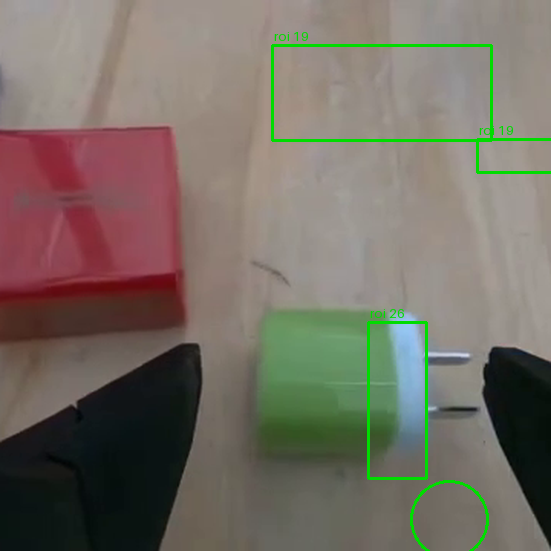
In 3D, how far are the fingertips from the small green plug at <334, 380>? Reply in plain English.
Right now, the small green plug at <334, 380> is 0.5 cm from the gripper tips.

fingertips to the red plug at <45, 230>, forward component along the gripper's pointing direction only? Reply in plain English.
Projected onto the approach axis, the distance from the fingertips to the red plug at <45, 230> comes to 0.8 cm.

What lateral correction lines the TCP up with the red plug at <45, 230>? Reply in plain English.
I need to move sideways to line up with the red plug at <45, 230>, and the move is 6.4 cm left.

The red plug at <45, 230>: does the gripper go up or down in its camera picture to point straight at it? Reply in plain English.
In the gripper's camera frame, the direction toward the red plug at <45, 230> is up.

